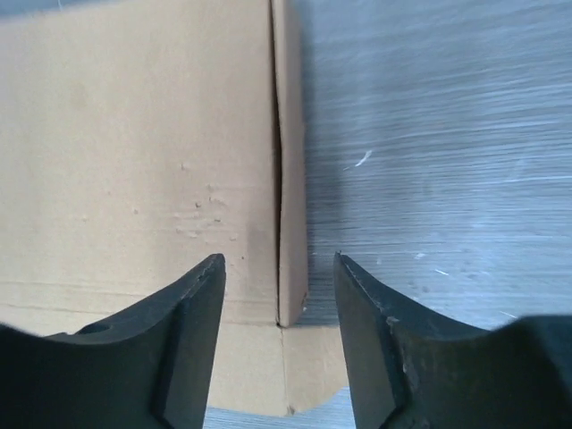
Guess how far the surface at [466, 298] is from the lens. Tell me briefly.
The surface at [466, 298] lies at roughly 0.223m from the camera.
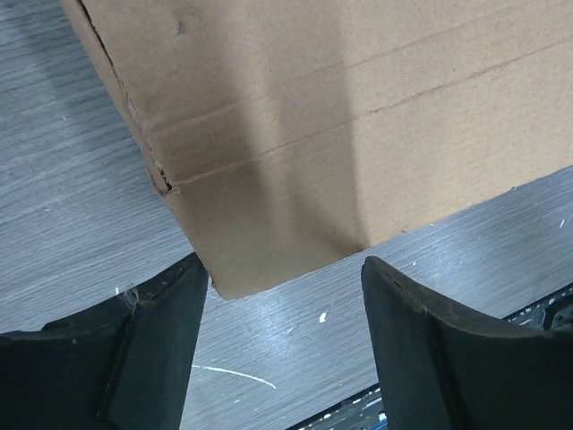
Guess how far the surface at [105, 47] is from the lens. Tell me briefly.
The surface at [105, 47] lies at roughly 0.083m from the camera.
